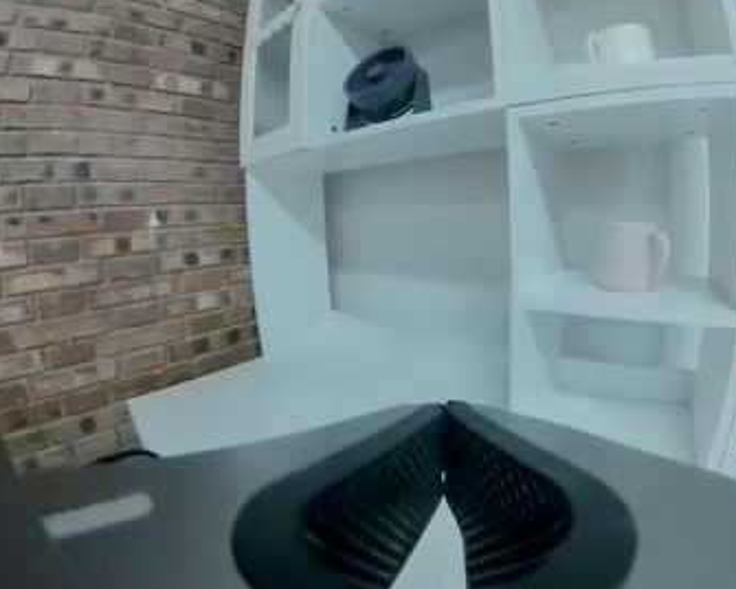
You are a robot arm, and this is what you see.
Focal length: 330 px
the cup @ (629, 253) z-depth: 13.0 inches
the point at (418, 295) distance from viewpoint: 34.4 inches
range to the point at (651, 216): 18.3 inches
